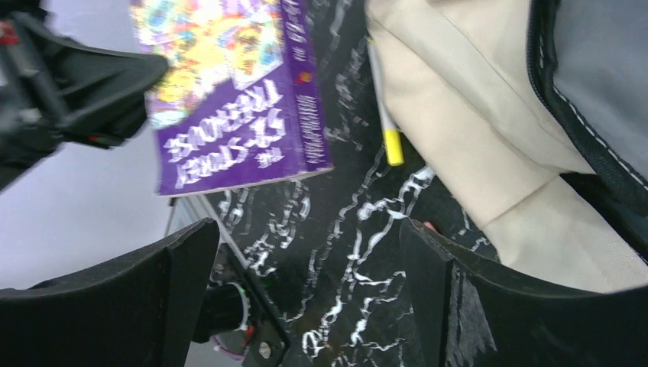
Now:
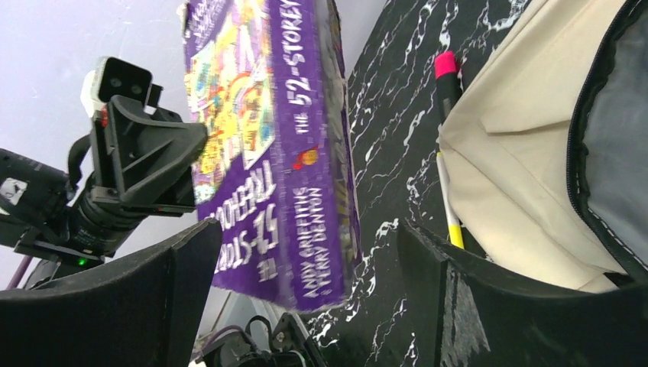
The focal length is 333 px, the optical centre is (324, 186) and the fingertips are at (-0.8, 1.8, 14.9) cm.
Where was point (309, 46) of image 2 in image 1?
out of view
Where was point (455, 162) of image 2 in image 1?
[387, 46]
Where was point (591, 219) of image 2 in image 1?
[557, 102]
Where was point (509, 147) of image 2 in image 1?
[452, 15]
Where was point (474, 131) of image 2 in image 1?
[410, 0]
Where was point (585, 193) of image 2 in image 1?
[551, 66]
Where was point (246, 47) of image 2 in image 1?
out of view
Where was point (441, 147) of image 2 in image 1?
[369, 27]
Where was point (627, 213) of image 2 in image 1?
[606, 89]
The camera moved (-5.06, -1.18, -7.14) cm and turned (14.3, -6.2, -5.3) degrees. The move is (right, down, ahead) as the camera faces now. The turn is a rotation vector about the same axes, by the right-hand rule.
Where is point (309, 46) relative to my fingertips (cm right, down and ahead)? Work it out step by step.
Match in image 1: out of view, so can't triangulate
Depth by eye ≈ 13.0 cm
Right of the camera = (x - centre x) × depth / focal length = (309 - 324) × 13.0 / 333 = -0.6 cm
Down from the camera = (y - centre y) × depth / focal length = (46 - 186) × 13.0 / 333 = -5.5 cm
From the fingertips = (right, down, depth) - fingertips = (-0.6, -5.5, 13.0) - (-0.8, 1.8, 14.9) = (0.2, -7.3, -1.9) cm
Between the fingers? no
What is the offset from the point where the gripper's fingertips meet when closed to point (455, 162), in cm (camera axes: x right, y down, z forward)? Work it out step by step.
Match in image 1: (387, 46)
Lens distortion: small
Corrected for the turn = (387, 46) rotated by (-14.3, 6.2, 5.3) degrees = (428, 141)
Parallax in x = 428 - 455 = -27 px
Pixels from centre = 428 - 324 = 104 px
Depth = (focal length × move right - pixels from centre × move ahead) / parallax = (333 × (-5.06) - 104 × (-7.14)) / (-27) = (-1684.98 - (-742.56)) / (-27) = -942.42 / (-27) = 34.9 cm
Right of the camera = (x - centre x) × depth / focal length = (455 - 324) × 34.9 / 333 = 13.7 cm
Down from the camera = (y - centre y) × depth / focal length = (162 - 186) × 34.9 / 333 = -2.5 cm
From the fingertips = (right, down, depth) - fingertips = (13.7, -2.5, 34.9) - (-0.8, 1.8, 14.9) = (14.5, -4.3, 20.0) cm
Between the fingers? no
